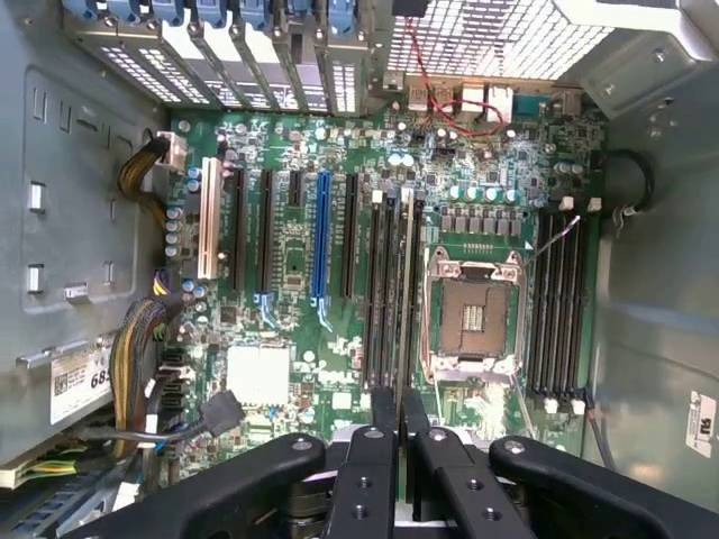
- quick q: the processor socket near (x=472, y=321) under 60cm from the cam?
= yes
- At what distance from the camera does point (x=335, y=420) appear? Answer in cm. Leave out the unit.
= 33.0
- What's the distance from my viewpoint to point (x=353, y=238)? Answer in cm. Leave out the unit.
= 31.8
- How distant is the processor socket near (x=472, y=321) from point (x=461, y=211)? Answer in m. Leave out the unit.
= 0.082
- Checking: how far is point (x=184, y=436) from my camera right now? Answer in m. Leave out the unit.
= 0.256
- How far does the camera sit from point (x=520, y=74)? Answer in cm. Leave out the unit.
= 28.0
